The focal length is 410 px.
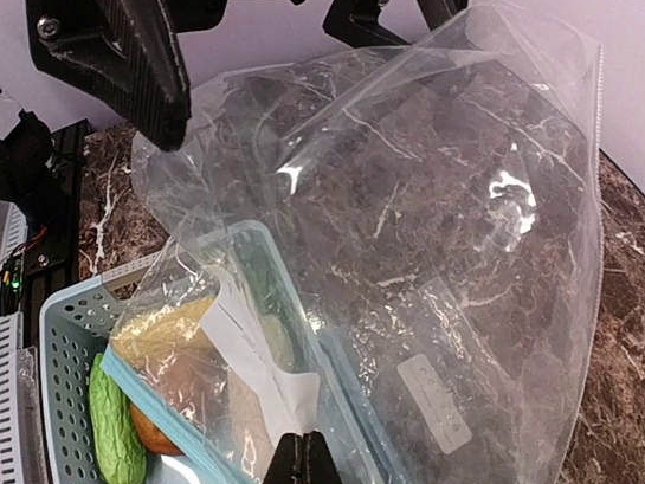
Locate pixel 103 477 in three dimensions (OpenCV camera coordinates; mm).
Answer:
(-165, 180, 242)

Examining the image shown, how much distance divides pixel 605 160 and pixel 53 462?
0.698 m

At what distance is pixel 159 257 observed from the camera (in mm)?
304

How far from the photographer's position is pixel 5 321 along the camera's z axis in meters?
0.361

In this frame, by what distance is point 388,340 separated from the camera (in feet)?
1.118

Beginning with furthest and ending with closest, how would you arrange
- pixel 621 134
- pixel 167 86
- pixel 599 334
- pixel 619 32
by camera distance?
1. pixel 621 134
2. pixel 619 32
3. pixel 599 334
4. pixel 167 86

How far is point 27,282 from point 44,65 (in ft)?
1.375

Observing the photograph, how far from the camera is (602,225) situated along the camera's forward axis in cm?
41.2

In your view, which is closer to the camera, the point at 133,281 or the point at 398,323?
the point at 133,281

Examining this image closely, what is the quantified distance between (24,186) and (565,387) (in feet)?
1.936

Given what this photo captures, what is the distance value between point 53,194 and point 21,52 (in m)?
0.261

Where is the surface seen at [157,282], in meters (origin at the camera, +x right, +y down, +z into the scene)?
(-0.133, 0.033, 0.309)

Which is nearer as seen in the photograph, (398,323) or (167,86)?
(167,86)

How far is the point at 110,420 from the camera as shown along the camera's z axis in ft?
0.865

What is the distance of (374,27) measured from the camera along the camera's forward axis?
15.0 cm

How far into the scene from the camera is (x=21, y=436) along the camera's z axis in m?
0.285

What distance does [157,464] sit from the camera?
280 millimetres

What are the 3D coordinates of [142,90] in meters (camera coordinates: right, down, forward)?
(-0.034, -0.029, 0.068)

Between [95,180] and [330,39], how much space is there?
1.471 feet

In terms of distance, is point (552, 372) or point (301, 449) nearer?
point (301, 449)

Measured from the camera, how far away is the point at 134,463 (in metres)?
0.255

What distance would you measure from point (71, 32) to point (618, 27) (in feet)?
2.022

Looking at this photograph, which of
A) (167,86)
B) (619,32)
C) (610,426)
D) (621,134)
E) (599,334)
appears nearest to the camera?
(167,86)
